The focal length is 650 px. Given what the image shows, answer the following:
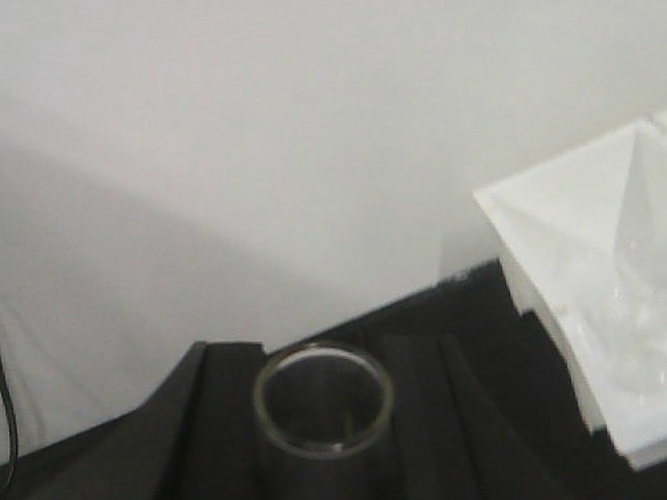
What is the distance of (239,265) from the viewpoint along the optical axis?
65.2cm

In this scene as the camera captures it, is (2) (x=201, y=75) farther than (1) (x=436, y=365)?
Yes

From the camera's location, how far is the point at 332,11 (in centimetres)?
53.7

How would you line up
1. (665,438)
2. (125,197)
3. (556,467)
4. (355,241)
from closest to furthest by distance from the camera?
(665,438) → (556,467) → (125,197) → (355,241)

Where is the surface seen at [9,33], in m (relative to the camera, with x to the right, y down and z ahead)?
(-0.262, -0.175, 0.523)

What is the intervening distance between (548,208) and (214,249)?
31.3cm

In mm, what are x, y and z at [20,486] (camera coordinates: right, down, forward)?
(-331, 249, 706)

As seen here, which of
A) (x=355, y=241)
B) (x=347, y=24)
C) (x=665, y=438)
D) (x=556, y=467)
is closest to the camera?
(x=665, y=438)

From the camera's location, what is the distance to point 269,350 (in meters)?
0.708

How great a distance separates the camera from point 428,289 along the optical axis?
2.245 feet

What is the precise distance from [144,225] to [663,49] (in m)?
0.499

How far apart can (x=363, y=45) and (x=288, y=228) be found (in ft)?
0.615

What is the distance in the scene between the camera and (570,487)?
0.460 metres

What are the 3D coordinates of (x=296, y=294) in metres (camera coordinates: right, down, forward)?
(-0.036, 0.046, 0.676)

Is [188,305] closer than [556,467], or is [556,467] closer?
[556,467]

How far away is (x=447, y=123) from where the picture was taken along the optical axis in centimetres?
59.7

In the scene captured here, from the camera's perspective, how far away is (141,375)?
0.708m

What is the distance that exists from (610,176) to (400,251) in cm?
20.6

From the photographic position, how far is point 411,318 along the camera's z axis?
666mm

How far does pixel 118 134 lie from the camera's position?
1.883ft

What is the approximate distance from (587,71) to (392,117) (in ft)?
0.585

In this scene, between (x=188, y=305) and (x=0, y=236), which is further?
(x=188, y=305)

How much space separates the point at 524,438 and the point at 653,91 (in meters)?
0.338
